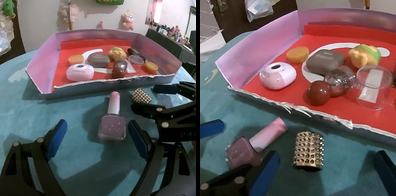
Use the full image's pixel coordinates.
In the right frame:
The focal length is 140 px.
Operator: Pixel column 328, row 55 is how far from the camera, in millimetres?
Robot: Around 193 mm.
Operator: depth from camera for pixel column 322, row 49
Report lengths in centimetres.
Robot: I'd say 21.0 cm.
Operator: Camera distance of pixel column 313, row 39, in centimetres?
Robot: Approximately 28.4 cm.
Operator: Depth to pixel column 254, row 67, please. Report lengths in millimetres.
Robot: It's about 240 mm away.
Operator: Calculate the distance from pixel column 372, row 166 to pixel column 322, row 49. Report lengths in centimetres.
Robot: I get 18.0 cm.
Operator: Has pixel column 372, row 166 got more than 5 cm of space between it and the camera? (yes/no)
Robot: Yes.
